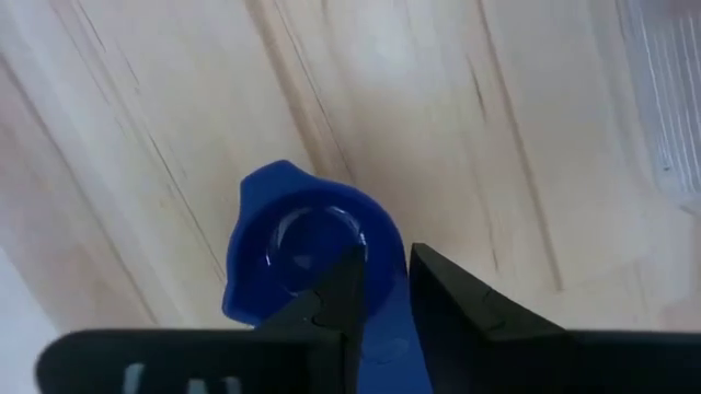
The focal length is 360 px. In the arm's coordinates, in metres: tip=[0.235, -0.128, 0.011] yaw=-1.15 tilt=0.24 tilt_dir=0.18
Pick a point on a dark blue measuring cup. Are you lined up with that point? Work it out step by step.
Dark blue measuring cup: pixel (308, 217)
Spot straight below the gripper: (380, 240)
Gap right in the picture: about -0.025 m
Gap up in the picture: about 0.010 m
Picture right, in the arm's axes = (cos(yaw), sin(yaw)) = (cos(-1.15), sin(-1.15)) = (0.408, -0.913)
Picture up, in the arm's axes = (-sin(yaw), cos(yaw)) = (0.913, 0.408)
Move = gap right * picture right + gap up * picture up = -0.025 * (0.408, -0.913) + 0.010 * (0.913, 0.408) = (-0.001, 0.027) m
New position = tip + move = (0.235, -0.128) + (-0.001, 0.027) = (0.234, -0.101) m
Length of the move = sqrt((-0.001)^2 + 0.027^2) = 0.027 m
Lined up (within 0.02 m)? 0.027 >= 0.02, so no
